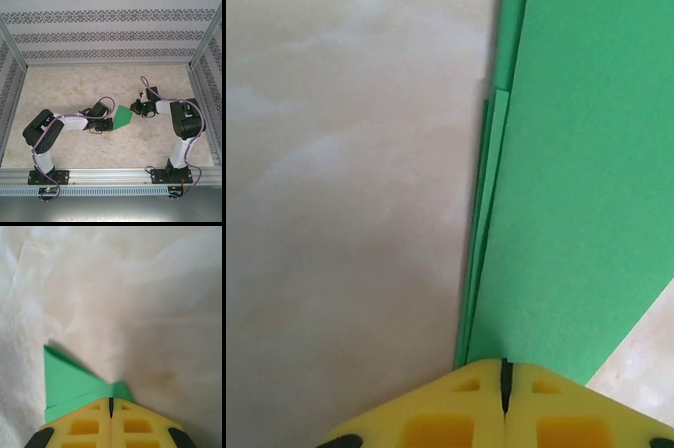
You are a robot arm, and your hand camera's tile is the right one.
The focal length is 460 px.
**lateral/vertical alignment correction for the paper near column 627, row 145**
right: 2.7 cm, then up: 4.1 cm

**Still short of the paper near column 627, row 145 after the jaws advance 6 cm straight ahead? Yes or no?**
no

